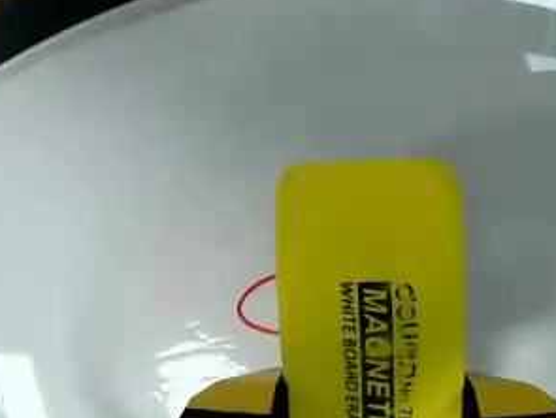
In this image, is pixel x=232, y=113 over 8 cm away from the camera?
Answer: yep
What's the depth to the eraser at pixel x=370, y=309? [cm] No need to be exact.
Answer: 9 cm
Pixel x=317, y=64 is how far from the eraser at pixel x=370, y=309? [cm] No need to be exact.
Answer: 11 cm
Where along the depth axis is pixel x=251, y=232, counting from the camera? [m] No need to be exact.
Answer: 0.16 m
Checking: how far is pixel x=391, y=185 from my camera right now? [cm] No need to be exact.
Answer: 9 cm
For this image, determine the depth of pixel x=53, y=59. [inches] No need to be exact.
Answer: 8 in
